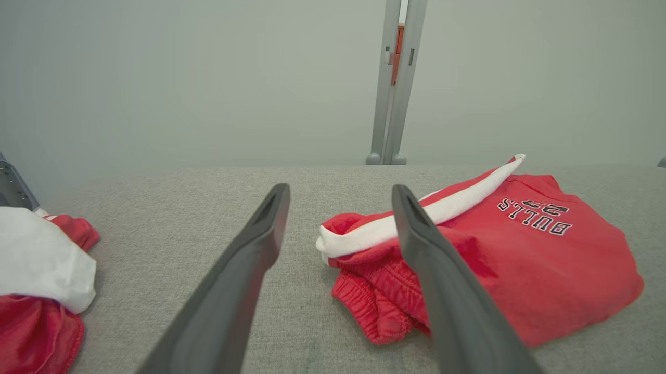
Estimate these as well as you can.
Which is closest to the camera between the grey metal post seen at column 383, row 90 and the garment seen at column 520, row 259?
The garment
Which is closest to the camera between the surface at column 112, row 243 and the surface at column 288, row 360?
The surface at column 288, row 360
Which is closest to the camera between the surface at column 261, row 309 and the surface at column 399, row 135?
The surface at column 261, row 309
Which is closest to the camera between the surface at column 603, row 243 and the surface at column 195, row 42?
The surface at column 603, row 243
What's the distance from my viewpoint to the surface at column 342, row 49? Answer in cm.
Roughly 54.4 centimeters
